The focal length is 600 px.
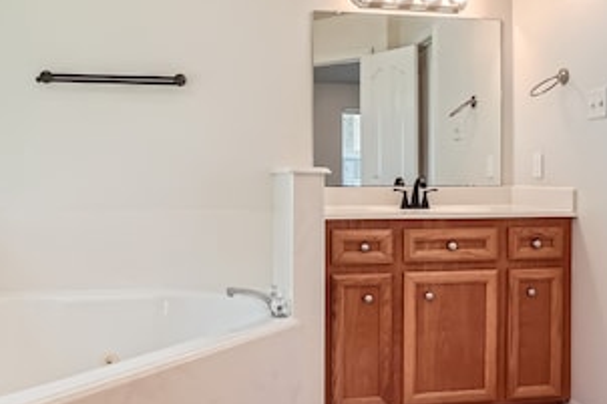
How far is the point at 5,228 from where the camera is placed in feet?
8.70

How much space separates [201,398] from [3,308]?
1.11m

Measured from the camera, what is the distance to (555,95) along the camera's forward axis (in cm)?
260

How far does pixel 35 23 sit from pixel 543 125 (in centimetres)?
232

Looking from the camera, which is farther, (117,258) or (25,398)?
(117,258)

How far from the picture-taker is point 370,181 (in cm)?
292

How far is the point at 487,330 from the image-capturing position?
248cm

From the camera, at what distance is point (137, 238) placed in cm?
275

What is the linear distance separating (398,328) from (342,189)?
76 centimetres

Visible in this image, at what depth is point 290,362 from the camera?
221cm

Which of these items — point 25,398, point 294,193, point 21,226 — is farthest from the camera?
point 21,226

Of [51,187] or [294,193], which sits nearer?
[294,193]

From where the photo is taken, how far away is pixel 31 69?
2644 mm

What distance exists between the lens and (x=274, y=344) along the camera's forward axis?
2.14 m

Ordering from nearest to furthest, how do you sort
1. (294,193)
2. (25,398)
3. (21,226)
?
(25,398) → (294,193) → (21,226)

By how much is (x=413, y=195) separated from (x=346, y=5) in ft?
3.21

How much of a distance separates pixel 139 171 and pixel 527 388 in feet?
6.29

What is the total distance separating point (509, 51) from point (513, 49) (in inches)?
0.9

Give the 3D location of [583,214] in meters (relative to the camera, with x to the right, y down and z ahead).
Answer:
(1.15, 0.04, 2.45)

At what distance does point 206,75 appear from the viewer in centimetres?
277

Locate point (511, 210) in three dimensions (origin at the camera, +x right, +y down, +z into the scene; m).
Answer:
(0.90, 0.03, 2.59)

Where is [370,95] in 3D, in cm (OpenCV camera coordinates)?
(33, -52, 290)

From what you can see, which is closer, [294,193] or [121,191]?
[294,193]
